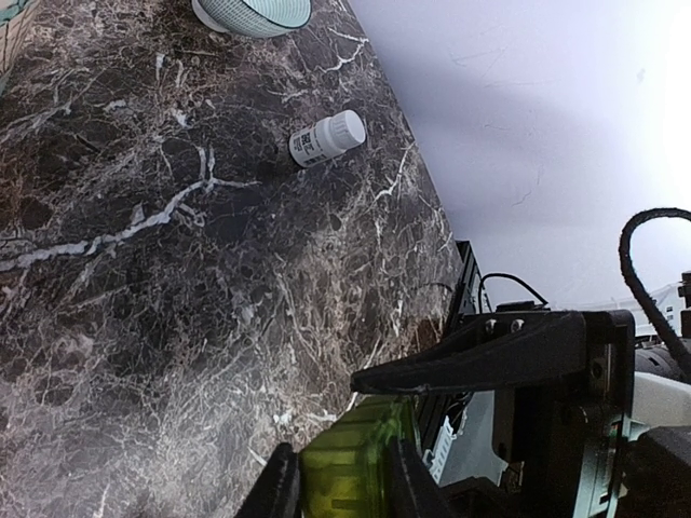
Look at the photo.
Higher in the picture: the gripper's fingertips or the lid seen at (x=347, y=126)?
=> The lid seen at (x=347, y=126).
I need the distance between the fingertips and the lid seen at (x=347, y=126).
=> Approximately 23.7 cm.
